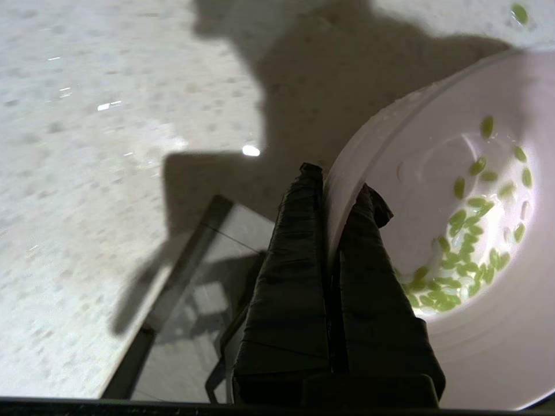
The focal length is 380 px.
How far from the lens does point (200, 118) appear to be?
6.70 inches

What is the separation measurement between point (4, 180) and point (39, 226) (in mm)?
25

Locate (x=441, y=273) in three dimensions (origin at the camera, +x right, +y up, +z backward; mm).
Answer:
(76, -30, -170)

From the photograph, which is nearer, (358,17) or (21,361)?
(358,17)

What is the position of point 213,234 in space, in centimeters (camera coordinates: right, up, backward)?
(-3.1, -1.3, -18.7)

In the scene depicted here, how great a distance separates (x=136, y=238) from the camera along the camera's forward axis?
18.3cm

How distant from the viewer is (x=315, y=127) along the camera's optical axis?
0.17m

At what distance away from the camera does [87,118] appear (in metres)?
0.17

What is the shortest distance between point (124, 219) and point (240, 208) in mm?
55

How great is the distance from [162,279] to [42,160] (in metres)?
0.08

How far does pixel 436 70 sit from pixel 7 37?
0.606 ft

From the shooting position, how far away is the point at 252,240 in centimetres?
18.8

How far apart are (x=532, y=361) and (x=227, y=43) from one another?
195 mm

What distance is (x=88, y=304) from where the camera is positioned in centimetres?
18.9

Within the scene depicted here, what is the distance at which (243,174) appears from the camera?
0.18 meters

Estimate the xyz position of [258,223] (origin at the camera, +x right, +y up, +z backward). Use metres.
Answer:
(-0.009, -0.008, -0.187)

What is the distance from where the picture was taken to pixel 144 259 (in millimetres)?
186

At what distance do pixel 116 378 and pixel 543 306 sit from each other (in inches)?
8.68

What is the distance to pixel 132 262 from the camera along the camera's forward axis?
18.6cm
